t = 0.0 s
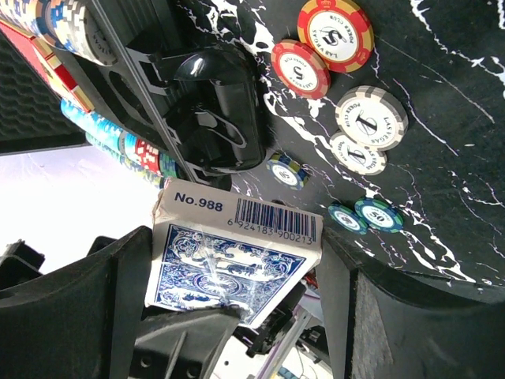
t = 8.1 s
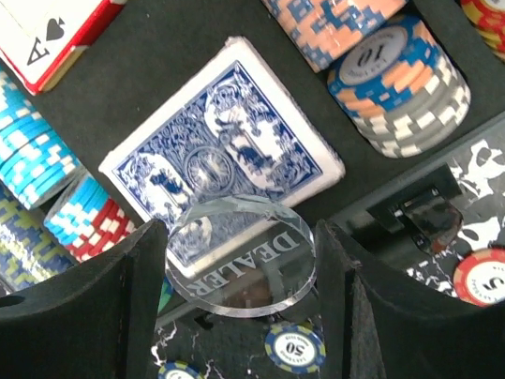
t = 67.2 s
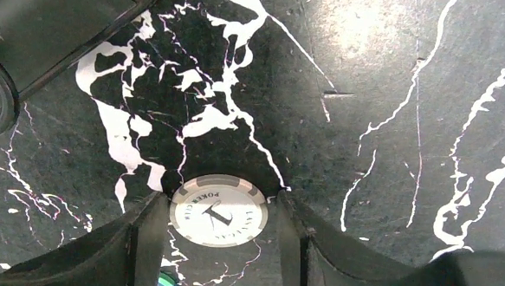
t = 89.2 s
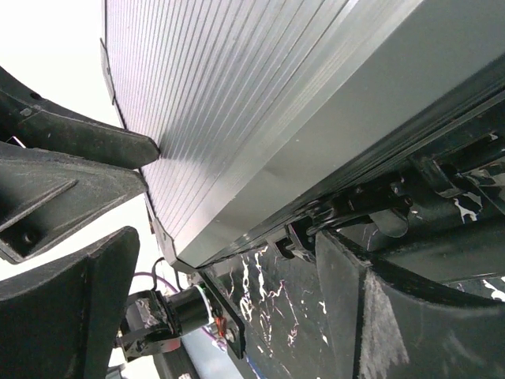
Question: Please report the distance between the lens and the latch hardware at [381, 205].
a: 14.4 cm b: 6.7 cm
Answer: a

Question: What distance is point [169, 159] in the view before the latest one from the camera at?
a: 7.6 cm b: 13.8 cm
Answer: b

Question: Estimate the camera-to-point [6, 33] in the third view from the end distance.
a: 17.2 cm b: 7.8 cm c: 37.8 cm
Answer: a

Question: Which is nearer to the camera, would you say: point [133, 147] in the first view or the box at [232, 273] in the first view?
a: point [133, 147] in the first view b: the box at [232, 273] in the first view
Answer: b

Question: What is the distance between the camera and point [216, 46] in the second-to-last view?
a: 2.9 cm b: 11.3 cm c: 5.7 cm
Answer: b

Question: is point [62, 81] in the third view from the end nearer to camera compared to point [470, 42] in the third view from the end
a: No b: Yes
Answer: a

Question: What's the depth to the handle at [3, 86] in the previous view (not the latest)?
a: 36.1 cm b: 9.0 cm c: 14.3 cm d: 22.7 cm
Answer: b

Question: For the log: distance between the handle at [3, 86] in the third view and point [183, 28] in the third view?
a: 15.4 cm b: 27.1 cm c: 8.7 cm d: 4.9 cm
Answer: d

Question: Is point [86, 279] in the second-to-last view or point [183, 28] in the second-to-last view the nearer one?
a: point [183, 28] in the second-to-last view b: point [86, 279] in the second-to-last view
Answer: b

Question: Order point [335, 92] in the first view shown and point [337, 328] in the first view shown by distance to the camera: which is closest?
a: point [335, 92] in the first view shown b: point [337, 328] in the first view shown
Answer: b

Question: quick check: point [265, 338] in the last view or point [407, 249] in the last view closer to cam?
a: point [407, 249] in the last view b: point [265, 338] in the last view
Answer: a

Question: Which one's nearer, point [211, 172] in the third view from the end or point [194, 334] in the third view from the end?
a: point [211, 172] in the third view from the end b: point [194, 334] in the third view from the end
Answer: a

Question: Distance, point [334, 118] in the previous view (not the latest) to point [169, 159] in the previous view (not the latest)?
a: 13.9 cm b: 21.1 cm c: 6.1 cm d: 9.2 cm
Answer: c

